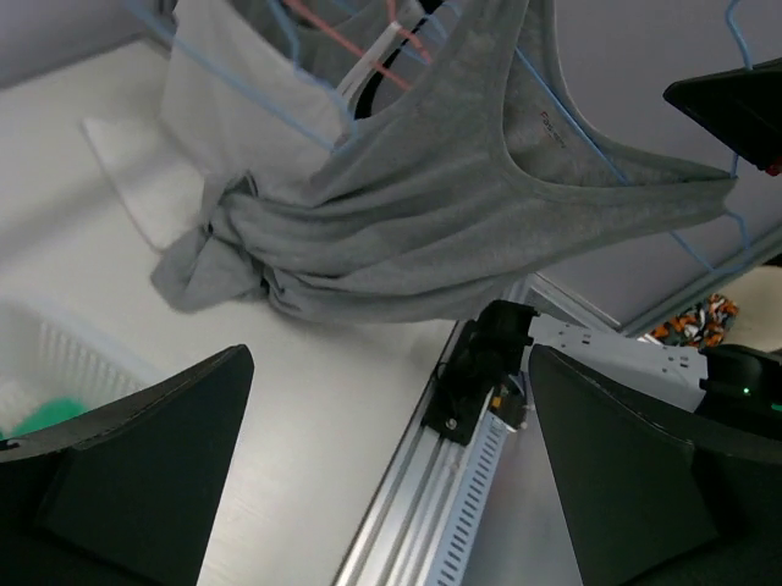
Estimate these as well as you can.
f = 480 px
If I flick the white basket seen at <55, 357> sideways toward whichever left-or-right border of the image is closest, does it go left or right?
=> Left
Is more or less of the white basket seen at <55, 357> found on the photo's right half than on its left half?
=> Less
